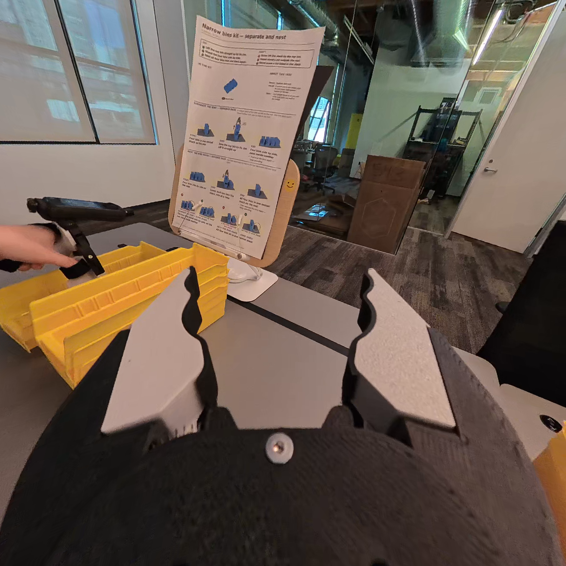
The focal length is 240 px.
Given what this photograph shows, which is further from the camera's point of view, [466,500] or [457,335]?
[457,335]

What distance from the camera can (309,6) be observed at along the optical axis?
12.203ft

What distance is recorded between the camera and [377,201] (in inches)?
100.00

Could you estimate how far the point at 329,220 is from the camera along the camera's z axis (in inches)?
122.90

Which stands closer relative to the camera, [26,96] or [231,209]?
[231,209]

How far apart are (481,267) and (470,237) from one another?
1.155 m

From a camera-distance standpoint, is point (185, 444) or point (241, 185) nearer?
point (185, 444)

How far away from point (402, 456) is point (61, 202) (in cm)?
53.7

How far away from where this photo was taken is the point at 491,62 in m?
3.825

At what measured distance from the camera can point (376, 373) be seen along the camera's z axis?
7.0cm

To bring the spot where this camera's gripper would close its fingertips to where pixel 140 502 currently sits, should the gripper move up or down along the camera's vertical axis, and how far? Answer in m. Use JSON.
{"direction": "down", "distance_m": 0.053}

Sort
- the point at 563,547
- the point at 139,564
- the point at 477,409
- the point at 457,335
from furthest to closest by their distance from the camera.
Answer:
the point at 457,335, the point at 563,547, the point at 477,409, the point at 139,564

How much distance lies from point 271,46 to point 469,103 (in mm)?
5906

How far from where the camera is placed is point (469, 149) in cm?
318.7

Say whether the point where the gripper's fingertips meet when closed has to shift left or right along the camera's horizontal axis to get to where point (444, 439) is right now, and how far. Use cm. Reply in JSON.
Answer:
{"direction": "right", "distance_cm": 3.9}

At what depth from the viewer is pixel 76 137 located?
2440 mm

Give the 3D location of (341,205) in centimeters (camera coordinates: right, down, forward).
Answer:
(84.8, -112.9, 343.9)

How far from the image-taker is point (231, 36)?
493 millimetres

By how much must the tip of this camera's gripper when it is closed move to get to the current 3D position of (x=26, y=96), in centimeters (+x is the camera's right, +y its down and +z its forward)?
(-224.0, -161.5, 192.1)

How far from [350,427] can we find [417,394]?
0.022 metres

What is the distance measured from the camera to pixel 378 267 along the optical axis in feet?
7.966

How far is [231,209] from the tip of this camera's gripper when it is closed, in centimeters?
43.4

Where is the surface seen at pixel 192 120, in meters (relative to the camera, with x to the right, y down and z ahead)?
(-0.211, -0.378, 0.551)

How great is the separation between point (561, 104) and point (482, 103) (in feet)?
6.875

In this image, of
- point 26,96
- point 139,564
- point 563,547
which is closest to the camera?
point 139,564

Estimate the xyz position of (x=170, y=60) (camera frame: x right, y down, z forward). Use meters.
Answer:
(-1.305, -2.578, 2.749)

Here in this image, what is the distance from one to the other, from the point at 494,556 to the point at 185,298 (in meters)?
0.104
